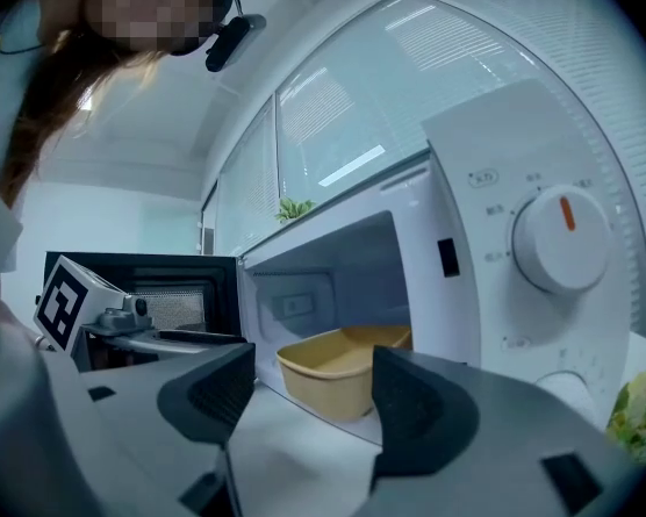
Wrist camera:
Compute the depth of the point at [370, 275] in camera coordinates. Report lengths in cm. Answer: The distance from the camera to the point at [370, 275] is 42.6 cm.
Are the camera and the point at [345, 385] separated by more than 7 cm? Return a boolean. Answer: True
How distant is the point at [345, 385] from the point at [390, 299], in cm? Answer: The point at [390, 299] and the point at [345, 385] sit about 30.8 cm from each other.
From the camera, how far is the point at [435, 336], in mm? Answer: The point at [435, 336] has a depth from the camera of 102 mm.
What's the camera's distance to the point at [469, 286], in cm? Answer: The range from the camera to the point at [469, 286] is 8.8 cm.
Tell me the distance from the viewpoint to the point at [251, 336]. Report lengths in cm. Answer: The z-distance from the camera to the point at [251, 336] is 29.3 cm.
